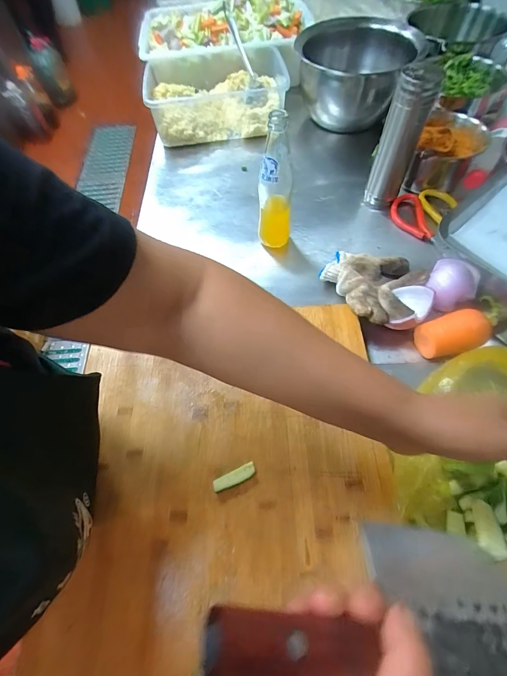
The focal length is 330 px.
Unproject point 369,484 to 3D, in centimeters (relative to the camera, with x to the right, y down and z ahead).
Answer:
(13.1, 16.7, 37.4)

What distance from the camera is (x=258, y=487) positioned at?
380mm

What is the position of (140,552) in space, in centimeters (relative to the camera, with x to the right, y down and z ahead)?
(-12.3, 23.2, 34.9)

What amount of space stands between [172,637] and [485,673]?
265mm

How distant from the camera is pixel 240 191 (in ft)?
2.20

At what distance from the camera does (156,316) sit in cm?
24.1

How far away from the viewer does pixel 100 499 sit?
0.37m

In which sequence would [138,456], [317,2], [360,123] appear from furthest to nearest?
[317,2], [360,123], [138,456]

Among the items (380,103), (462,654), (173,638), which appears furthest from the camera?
(380,103)

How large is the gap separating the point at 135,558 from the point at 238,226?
1.782ft

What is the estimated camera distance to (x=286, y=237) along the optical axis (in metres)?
0.61

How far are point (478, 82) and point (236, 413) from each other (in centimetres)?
87.3

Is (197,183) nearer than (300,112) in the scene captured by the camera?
Yes

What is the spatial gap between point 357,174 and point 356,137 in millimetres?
93

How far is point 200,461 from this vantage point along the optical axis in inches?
15.60

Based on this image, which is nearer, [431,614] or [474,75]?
[431,614]

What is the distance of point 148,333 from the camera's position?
248 millimetres

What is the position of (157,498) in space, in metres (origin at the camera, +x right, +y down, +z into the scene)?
(-0.112, 0.187, 0.375)

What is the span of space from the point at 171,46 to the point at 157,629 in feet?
3.61

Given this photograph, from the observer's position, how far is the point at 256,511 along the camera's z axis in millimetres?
369

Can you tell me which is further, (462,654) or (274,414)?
(274,414)

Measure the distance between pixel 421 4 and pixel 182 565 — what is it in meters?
1.32

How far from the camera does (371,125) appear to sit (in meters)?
0.73
